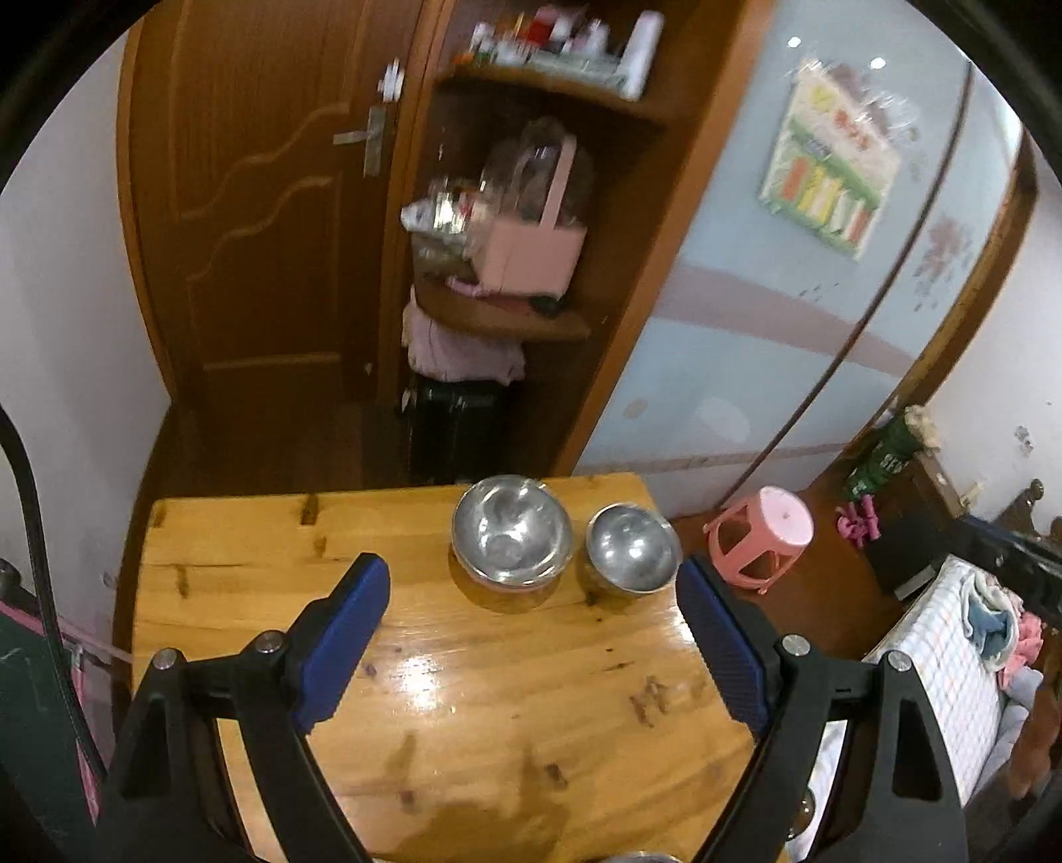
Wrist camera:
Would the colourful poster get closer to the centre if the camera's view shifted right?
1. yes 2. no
1.
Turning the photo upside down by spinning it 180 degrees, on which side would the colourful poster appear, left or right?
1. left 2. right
1.
